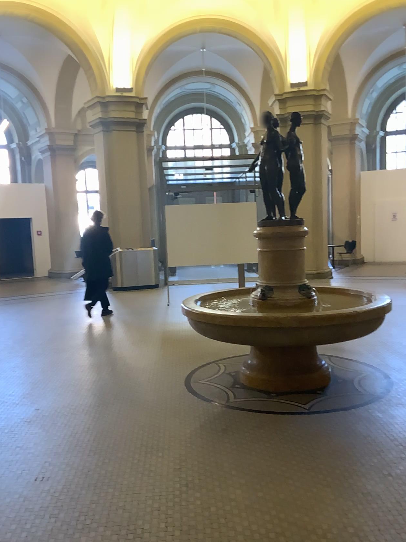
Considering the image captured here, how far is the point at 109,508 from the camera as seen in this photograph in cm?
283

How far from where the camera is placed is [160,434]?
377 centimetres

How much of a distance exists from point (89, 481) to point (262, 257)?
8.57 ft

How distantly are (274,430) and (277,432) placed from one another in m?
0.05

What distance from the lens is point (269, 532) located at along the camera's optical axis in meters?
2.56

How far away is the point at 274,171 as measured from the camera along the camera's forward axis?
4.89 m

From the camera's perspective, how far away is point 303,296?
4772 mm

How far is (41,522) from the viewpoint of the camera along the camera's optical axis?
272 centimetres

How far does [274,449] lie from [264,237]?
6.74ft

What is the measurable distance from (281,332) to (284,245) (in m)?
1.02

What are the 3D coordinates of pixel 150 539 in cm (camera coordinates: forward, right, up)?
(253, -26, -132)

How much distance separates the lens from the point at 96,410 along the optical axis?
4.27 meters

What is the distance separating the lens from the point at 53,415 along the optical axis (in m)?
4.20

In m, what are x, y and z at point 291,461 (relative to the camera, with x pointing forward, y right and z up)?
(3.28, 0.56, -1.21)

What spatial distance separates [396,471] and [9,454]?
253 cm

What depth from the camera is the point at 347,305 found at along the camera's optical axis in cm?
435

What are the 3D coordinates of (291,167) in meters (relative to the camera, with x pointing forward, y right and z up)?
(4.75, 0.82, 0.96)
